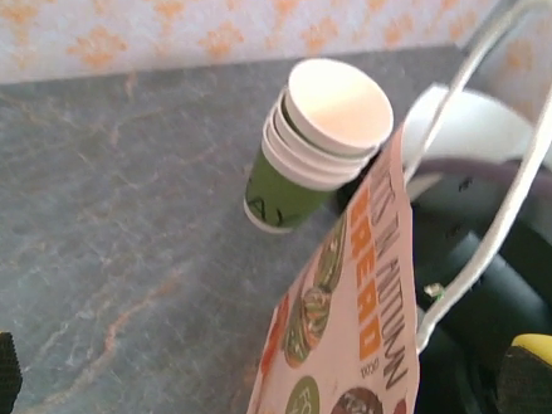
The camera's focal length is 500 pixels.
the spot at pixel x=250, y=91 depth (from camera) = 58.3cm
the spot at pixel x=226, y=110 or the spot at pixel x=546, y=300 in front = the spot at pixel x=546, y=300
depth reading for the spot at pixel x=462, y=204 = 19.1cm
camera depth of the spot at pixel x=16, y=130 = 44.6cm
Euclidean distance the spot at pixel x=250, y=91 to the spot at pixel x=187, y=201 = 18.2cm
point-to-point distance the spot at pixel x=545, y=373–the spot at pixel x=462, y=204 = 11.4cm
